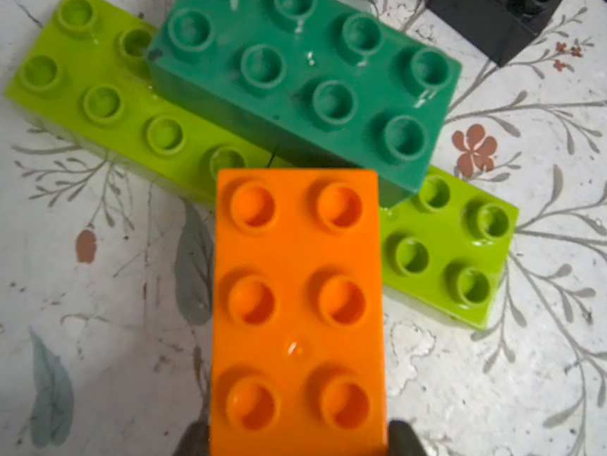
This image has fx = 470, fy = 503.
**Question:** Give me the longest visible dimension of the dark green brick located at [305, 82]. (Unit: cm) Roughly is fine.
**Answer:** approximately 6 cm

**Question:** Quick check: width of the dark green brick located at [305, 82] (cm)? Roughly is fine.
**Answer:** approximately 3 cm

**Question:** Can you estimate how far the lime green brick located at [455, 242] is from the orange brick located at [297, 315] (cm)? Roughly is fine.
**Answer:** approximately 5 cm

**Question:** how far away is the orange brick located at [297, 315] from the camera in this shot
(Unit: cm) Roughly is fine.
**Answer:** approximately 8 cm

